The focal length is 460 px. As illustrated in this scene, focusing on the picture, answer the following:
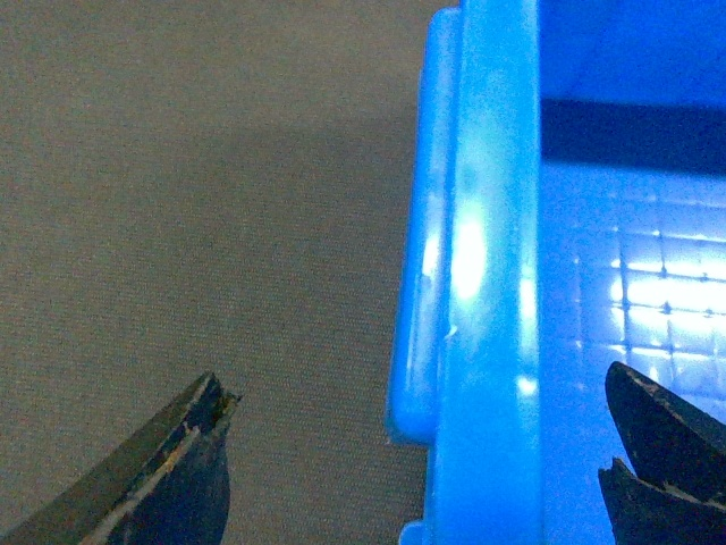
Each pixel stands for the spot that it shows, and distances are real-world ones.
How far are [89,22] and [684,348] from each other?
42.7 centimetres

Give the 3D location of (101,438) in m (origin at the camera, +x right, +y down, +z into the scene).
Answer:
(-0.130, 0.074, 0.217)

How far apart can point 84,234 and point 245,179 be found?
9.5cm

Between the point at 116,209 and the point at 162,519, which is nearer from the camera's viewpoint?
the point at 162,519

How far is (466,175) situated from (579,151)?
222 millimetres

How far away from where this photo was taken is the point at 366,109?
28.7cm

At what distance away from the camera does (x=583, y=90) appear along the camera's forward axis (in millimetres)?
271

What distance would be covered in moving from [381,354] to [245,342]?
0.228 feet

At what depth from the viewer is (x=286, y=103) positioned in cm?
28.9

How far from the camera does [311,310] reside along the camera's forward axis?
9.40 inches

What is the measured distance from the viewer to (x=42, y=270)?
24.9cm

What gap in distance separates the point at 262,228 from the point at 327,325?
0.07m

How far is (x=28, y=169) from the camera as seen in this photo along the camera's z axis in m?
0.27

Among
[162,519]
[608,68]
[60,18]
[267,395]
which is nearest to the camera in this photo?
[162,519]

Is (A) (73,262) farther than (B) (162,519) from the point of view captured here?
Yes

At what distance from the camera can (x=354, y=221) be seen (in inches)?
10.11

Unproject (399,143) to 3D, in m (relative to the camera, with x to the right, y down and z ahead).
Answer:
(0.016, -0.084, 0.276)

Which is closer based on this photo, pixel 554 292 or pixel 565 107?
pixel 554 292

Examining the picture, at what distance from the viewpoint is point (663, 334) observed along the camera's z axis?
233 mm

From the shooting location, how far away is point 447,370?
2.89 inches

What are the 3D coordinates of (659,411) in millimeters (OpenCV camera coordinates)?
(53, 24, 84)

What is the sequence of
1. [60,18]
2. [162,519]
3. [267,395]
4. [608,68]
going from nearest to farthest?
[162,519] → [267,395] → [608,68] → [60,18]

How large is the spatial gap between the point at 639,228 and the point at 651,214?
1.3 cm
